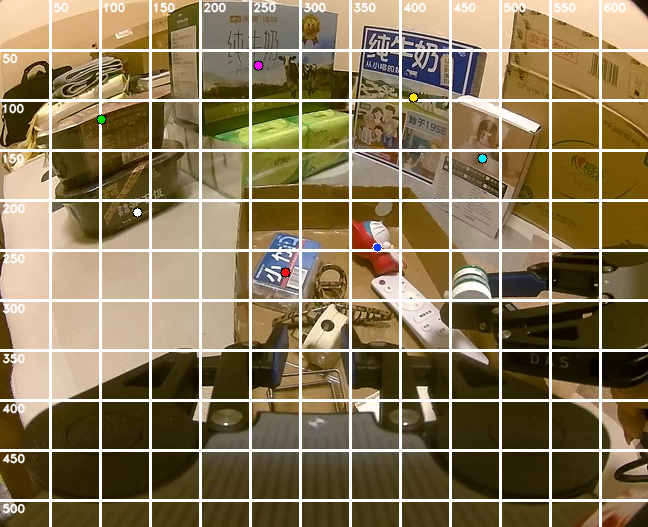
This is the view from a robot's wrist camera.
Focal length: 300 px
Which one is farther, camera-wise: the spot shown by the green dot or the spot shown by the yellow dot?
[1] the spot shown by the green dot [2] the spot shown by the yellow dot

2

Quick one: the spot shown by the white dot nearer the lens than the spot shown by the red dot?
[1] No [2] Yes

1

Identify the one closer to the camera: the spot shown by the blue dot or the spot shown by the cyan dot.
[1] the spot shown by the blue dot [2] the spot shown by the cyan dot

1

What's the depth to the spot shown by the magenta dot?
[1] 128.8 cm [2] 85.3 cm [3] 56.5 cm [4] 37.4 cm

4

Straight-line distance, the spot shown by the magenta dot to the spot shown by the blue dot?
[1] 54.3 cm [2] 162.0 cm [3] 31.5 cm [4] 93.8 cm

3

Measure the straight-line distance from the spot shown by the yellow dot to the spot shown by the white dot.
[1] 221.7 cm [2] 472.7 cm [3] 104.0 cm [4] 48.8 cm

4

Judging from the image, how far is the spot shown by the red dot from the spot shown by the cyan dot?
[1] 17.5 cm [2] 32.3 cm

2

